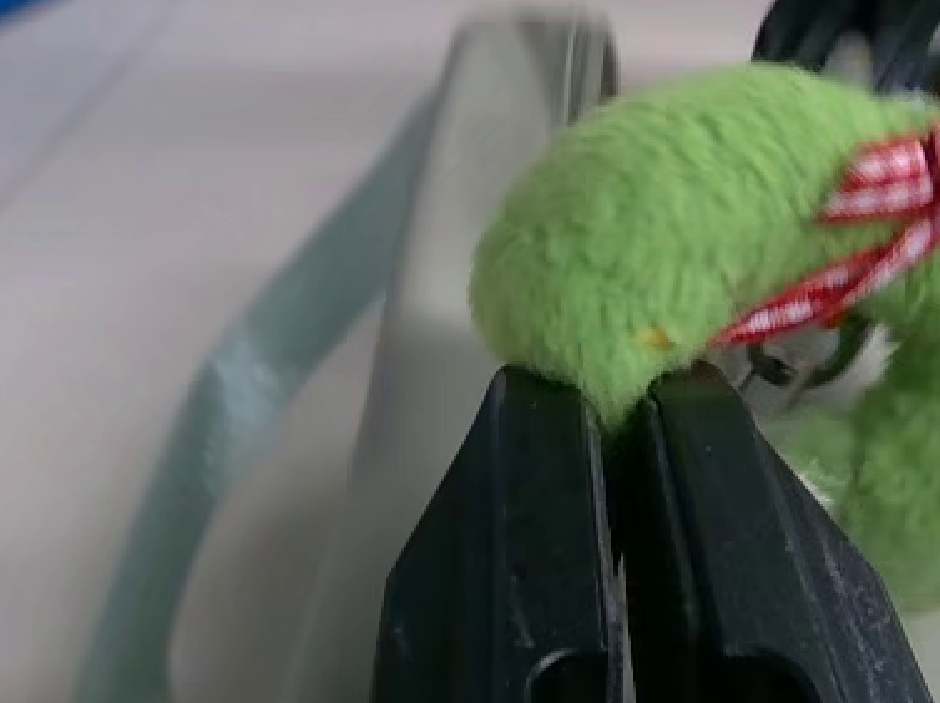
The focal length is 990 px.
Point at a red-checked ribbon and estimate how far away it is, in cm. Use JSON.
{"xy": [881, 213], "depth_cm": 9.6}
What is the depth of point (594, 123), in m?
0.096
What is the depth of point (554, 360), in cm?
8.0
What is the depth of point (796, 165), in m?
0.093
